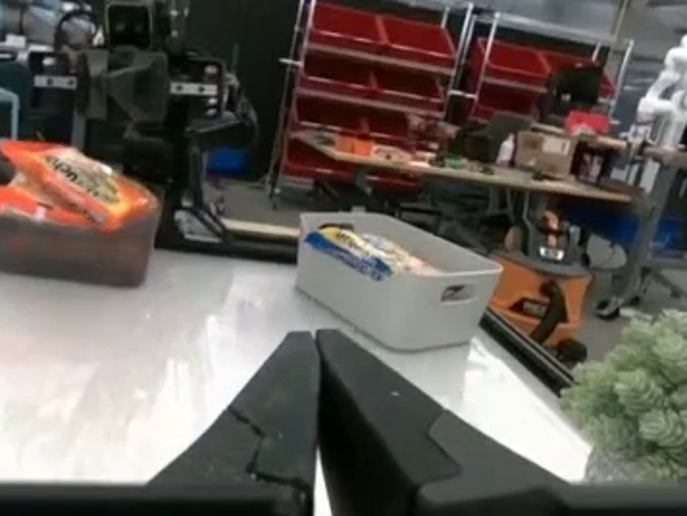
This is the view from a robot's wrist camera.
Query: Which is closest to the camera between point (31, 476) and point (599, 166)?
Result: point (31, 476)
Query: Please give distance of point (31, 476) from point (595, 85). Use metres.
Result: ~4.6m
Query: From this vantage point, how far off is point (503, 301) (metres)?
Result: ~2.9m
